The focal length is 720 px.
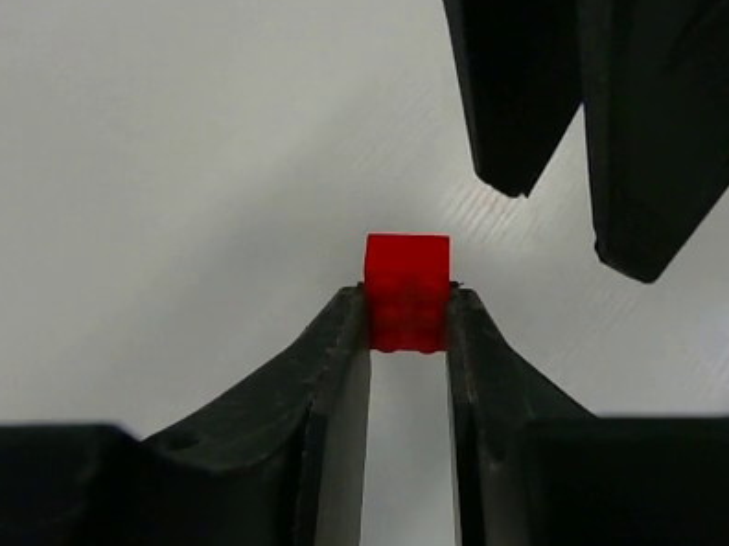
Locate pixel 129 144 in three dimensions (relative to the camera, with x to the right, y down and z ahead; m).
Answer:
(-0.135, -0.075, 0.429)

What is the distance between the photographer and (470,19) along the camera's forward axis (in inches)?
5.63

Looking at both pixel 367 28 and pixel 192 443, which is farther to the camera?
pixel 367 28

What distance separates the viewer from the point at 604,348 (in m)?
0.406

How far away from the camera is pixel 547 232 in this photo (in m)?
0.421

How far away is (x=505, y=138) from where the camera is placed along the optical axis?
155 mm

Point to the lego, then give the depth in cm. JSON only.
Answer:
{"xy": [405, 280], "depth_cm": 13.3}

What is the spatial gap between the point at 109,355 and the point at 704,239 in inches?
13.68

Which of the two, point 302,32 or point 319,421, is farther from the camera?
point 302,32

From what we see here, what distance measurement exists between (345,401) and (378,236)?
0.137ft

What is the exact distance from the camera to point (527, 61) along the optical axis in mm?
150

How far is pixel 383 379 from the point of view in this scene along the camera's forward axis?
40.0 centimetres

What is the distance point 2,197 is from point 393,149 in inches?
8.68

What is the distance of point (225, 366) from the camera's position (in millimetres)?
401

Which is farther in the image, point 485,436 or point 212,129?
point 212,129

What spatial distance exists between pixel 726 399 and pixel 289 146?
0.963 ft

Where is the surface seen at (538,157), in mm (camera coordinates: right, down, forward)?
(40, -26, 160)

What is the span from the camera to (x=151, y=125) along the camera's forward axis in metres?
0.432
